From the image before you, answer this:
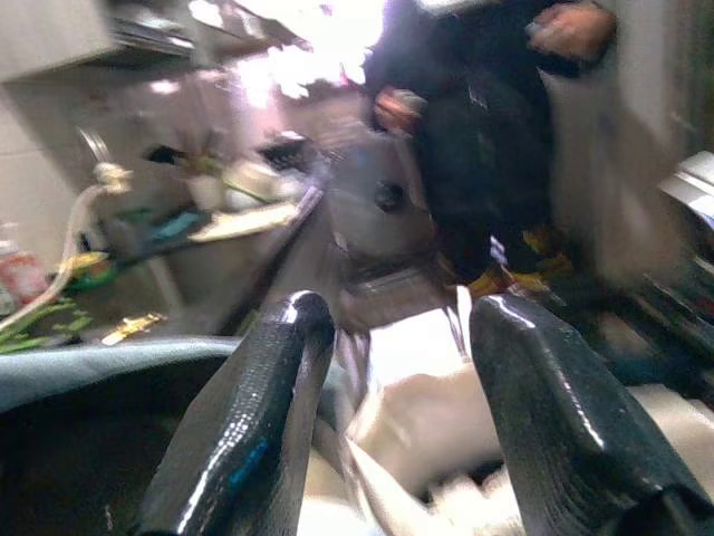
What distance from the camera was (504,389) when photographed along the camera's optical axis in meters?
0.09

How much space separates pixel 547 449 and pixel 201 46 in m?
1.47

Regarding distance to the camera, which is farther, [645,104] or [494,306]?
[645,104]

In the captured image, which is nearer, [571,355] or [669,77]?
[571,355]

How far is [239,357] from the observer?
72 millimetres

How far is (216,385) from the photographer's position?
6.7 centimetres

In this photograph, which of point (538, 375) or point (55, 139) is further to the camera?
point (55, 139)

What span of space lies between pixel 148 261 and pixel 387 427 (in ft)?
2.15

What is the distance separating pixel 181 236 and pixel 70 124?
1.108 ft

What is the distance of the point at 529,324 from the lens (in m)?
0.08

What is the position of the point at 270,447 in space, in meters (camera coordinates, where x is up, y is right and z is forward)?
(-0.024, -0.012, 0.060)

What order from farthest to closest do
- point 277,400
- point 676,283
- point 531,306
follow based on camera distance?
point 676,283 → point 531,306 → point 277,400

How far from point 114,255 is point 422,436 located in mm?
755

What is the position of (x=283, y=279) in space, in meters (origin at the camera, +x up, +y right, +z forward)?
(-0.021, -0.139, 0.815)

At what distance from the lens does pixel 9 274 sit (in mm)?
743

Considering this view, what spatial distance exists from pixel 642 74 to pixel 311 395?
108.5cm

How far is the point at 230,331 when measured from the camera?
58.9 centimetres

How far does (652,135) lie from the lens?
92.9cm

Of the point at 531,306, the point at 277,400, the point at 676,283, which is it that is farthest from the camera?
the point at 676,283

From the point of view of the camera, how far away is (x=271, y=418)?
0.202 feet

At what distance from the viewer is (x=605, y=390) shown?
64 millimetres

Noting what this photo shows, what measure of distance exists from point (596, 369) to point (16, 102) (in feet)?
3.81

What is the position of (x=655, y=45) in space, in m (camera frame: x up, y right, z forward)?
(0.431, 0.568, 0.874)
